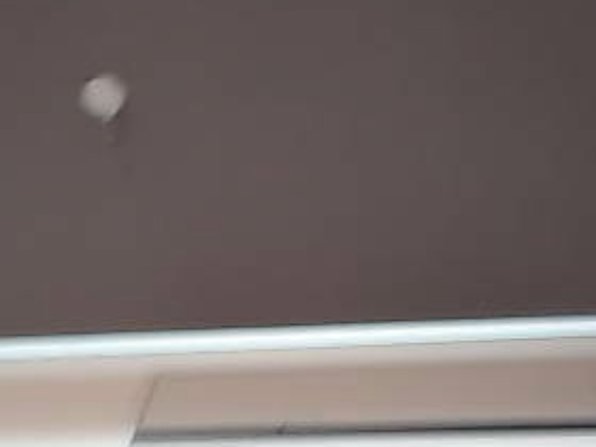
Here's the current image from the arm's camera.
1. Compute the norm of the vector from the spot at pixel (503, 230) to the spot at pixel (516, 411). [millimetres] Return JSON.
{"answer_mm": 144}
2. How far is the spot at pixel (516, 411) from where the picture was taken? [millimetres] Return JSON.
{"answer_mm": 744}
3. depth from camera for the spot at pixel (488, 365)
[millimetres] Return JSON.
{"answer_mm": 804}
4. How far into the scene is the spot at pixel (426, 120), counting from the camera? [millimetres] Return JSON.
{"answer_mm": 740}
5. If I'm looking through this camera, how far away is the spot at pixel (288, 411)? [millimetres] Return JSON.
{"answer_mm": 773}
6. Estimate the real-world distance between the spot at pixel (426, 120) and the spot at pixel (369, 67). [millimetres] Return JSON.
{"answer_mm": 61}
